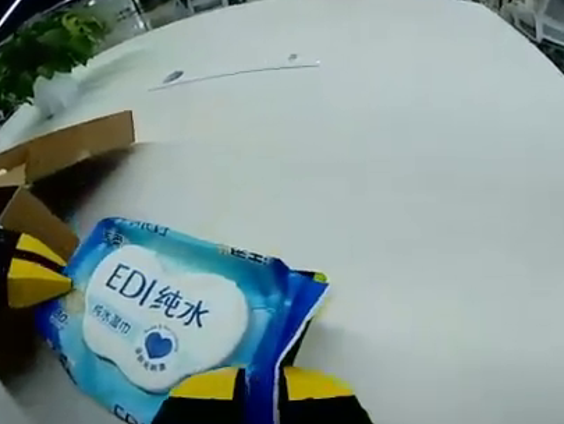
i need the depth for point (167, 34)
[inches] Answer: 30.1
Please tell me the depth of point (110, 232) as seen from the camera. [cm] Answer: 18.4
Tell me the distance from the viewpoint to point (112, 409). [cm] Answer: 10.6
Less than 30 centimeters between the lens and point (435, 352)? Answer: Yes.
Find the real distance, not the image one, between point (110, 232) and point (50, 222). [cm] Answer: 9.5
